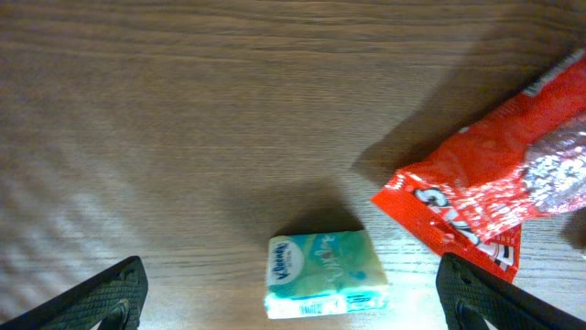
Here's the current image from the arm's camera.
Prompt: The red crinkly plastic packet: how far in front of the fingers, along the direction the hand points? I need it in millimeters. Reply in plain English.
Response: 72 millimeters in the pointing direction.

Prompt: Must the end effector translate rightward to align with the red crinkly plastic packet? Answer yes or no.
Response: Yes

